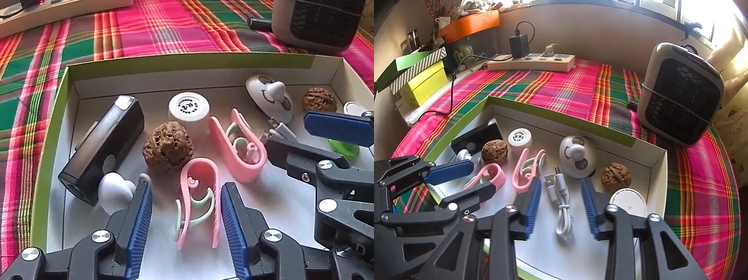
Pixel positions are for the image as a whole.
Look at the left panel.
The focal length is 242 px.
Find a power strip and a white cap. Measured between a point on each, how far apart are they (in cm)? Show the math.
Power strip: pixel (56, 7), depth: about 27.0 cm
White cap: pixel (189, 108), depth: about 15.5 cm
Gap in the image plane: about 23.9 cm
Depth gap = 27.0 - 15.5 = 11.5 cm
Distance = sqrt(gap in the image plane^2 + depth gap^2) = sqrt(23.9^2 + 11.5^2) = 26.5 cm
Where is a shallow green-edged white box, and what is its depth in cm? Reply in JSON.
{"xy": [50, 136], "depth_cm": 12.0}
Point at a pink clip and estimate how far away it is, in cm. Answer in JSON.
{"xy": [199, 199], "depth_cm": 12.5}
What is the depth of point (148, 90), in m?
0.19
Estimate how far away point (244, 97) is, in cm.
19.0
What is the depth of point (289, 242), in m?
0.07
